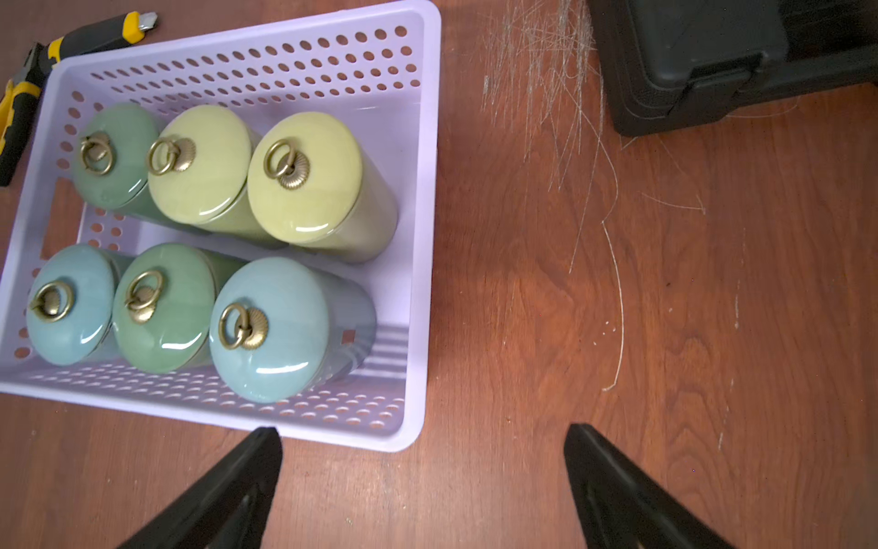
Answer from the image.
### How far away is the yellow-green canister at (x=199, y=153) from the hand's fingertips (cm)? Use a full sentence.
The gap between the jaw tips and the yellow-green canister at (x=199, y=153) is about 21.7 centimetres.

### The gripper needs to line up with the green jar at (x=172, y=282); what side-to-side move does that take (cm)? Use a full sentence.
For the fingers to line up with the green jar at (x=172, y=282), the hand should shift 16.1 centimetres left.

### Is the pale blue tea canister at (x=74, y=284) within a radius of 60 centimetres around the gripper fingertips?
yes

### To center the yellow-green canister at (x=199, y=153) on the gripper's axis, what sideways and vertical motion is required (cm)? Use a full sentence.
To center the yellow-green canister at (x=199, y=153) on the tool axis, the gripper moves 14.8 centimetres left and 6.2 centimetres up.

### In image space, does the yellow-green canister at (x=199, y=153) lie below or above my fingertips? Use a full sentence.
In the image, the yellow-green canister at (x=199, y=153) is above the fingertips.

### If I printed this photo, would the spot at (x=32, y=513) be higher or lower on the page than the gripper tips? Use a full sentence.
In the photo, the spot at (x=32, y=513) appears lower than the gripper tips.

